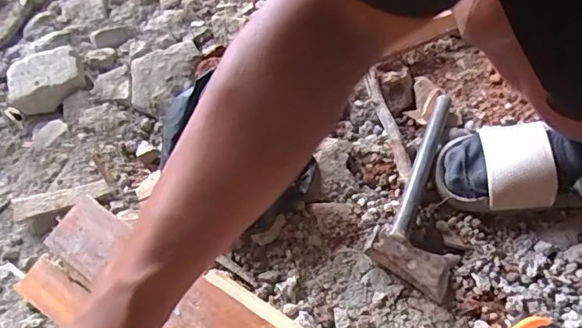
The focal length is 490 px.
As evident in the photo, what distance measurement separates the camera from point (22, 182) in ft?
1.996

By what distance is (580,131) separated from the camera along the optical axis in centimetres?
41.0

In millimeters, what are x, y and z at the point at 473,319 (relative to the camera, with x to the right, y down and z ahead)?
(191, 162, 511)

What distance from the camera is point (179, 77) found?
67.5cm

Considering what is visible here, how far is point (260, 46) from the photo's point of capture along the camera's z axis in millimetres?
261

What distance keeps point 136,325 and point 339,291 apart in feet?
0.947

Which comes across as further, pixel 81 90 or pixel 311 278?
pixel 81 90

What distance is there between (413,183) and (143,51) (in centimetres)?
43.4

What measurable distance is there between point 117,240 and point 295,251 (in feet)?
0.616

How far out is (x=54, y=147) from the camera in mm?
640

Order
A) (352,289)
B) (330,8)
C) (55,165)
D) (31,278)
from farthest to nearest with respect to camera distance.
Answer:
(55,165)
(352,289)
(31,278)
(330,8)

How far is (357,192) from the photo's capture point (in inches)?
23.48

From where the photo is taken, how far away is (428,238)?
0.563 metres

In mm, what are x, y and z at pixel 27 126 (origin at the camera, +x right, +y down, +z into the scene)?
(-362, -52, 673)

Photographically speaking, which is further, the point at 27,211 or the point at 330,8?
the point at 27,211

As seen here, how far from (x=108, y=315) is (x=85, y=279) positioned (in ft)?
0.674

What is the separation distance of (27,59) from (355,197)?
1.617 feet

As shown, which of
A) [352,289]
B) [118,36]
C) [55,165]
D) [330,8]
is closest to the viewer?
[330,8]

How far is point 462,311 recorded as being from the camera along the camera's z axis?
51.4 centimetres

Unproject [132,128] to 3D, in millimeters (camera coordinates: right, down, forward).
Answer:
(-212, -47, 653)

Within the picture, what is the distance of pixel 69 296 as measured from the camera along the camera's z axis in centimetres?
43.7

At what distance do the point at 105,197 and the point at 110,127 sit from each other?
0.115 meters

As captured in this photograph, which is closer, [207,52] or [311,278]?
[311,278]
